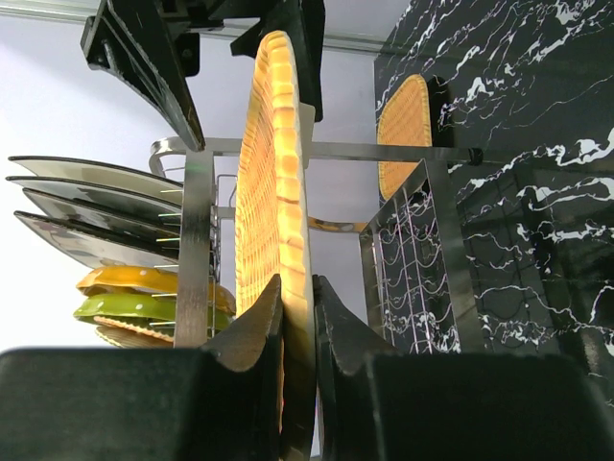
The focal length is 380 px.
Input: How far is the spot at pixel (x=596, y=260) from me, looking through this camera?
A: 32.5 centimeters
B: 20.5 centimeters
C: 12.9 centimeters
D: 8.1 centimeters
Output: A
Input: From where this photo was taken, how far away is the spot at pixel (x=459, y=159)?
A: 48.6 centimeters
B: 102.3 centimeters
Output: A
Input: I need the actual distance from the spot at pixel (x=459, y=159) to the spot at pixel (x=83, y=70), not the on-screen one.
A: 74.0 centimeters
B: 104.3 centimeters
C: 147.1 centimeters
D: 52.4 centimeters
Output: A
